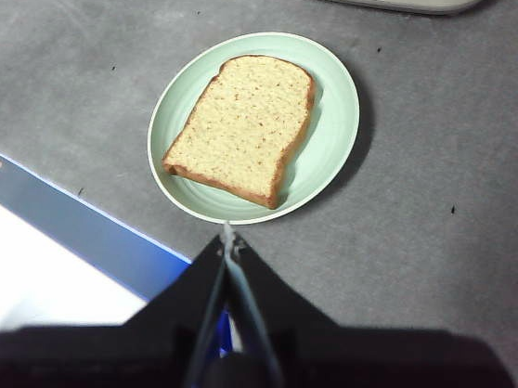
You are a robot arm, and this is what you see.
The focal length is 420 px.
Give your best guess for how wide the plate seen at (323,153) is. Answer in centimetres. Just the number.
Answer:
19.6
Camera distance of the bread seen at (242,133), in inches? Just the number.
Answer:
14.9
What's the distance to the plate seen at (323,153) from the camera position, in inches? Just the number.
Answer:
14.4
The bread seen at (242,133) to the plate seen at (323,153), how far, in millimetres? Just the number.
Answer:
74
